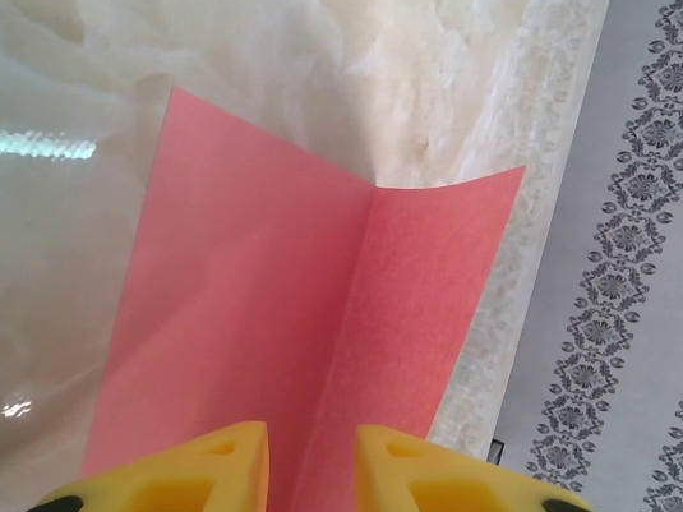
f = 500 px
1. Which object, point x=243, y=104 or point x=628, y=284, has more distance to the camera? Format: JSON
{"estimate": "point x=628, y=284"}
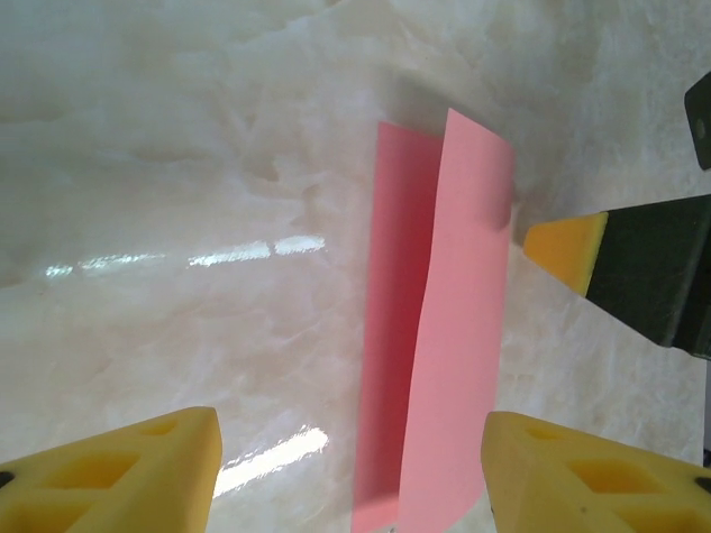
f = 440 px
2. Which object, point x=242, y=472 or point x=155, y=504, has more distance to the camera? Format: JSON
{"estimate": "point x=242, y=472"}
